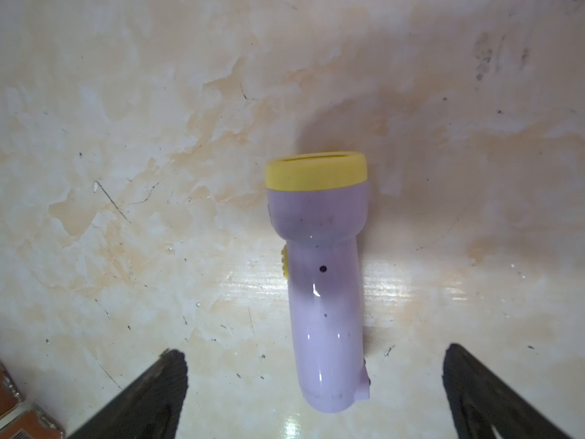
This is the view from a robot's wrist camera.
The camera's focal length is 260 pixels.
Q1. Where is the lilac flashlight located at (323,280) vertically relative to where my hand is pointing, in the wrist camera image? Answer in a sentence.
A1. To line the gripper up with the lilac flashlight located at (323,280) in its own frame, it must move 0.4 in up.

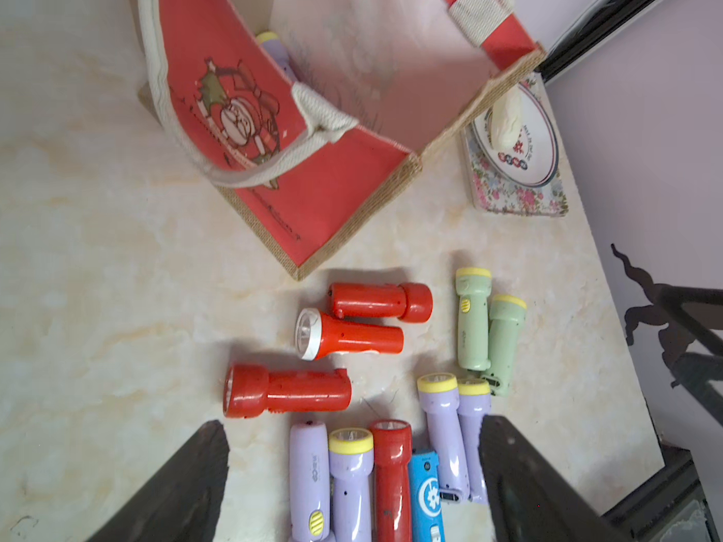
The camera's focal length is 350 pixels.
Q2. Where is the tan jute tote bag located at (322,184) vertically relative to where my hand is pointing, in the wrist camera image? Answer in a sentence.
A2. To line the gripper up with the tan jute tote bag located at (322,184) in its own frame, it must move 0.4 in up.

